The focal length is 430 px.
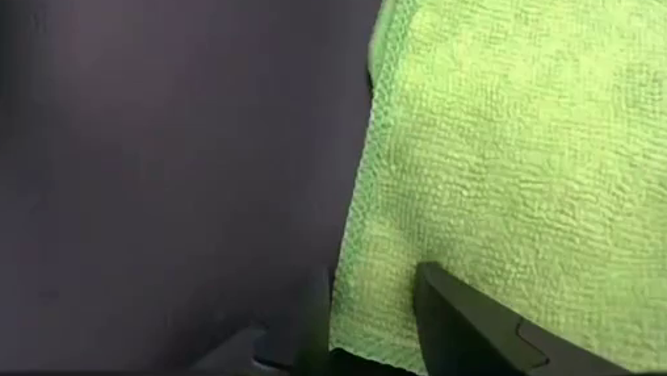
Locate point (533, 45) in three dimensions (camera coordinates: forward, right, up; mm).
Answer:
(129, 60, 43)

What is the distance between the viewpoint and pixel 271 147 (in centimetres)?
11.9

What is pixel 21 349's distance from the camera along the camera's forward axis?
0.361 feet

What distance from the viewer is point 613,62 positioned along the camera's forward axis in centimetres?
12.6

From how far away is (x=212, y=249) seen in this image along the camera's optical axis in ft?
0.37

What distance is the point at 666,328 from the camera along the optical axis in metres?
0.11

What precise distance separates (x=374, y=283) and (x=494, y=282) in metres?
0.03

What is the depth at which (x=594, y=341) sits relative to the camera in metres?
0.11

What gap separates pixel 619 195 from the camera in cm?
11.7

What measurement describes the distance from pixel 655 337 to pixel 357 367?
78 mm

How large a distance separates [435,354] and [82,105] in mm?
118

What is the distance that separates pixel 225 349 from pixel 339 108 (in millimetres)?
75

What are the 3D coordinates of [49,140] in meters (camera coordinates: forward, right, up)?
(0.123, -0.082, 0.014)

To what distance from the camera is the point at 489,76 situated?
126 millimetres

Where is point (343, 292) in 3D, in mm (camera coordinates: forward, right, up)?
(109, 2, -27)

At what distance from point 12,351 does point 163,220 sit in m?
0.05

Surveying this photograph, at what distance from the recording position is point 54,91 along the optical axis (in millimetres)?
127

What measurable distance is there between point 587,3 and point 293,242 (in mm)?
113
